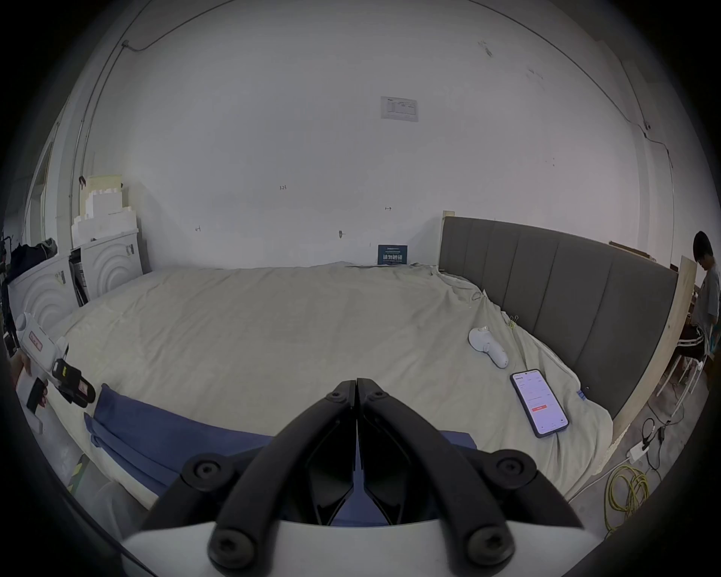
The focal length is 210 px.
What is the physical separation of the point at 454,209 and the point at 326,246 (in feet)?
2.662

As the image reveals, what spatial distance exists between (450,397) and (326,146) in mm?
1270

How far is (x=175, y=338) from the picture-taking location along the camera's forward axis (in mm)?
437

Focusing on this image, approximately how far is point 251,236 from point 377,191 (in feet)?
2.643

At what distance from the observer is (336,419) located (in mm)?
70

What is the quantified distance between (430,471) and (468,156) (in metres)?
1.493

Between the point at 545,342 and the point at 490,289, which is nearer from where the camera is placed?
the point at 545,342

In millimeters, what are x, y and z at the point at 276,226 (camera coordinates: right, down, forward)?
(-498, -369, 1167)

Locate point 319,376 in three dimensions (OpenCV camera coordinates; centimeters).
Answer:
(-8.2, 17.1, 39.3)

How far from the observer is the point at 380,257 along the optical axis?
1.261 m

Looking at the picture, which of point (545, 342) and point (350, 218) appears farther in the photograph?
point (350, 218)

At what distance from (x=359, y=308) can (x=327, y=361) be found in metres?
0.250

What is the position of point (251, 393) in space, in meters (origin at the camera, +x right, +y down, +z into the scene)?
(-0.204, 0.193, 0.334)

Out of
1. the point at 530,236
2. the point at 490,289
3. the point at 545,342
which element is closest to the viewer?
the point at 545,342

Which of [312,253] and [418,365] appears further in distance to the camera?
[312,253]

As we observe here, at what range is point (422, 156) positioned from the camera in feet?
3.490

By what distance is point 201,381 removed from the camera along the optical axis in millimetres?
334

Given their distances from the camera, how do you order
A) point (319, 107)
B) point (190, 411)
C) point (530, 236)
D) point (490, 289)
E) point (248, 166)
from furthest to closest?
point (248, 166), point (319, 107), point (490, 289), point (530, 236), point (190, 411)

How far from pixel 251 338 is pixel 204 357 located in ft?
0.432

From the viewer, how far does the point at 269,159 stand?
1029mm

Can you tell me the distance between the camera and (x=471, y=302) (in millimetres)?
663

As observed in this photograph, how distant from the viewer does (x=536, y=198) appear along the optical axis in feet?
3.730

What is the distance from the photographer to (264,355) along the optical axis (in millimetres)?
437
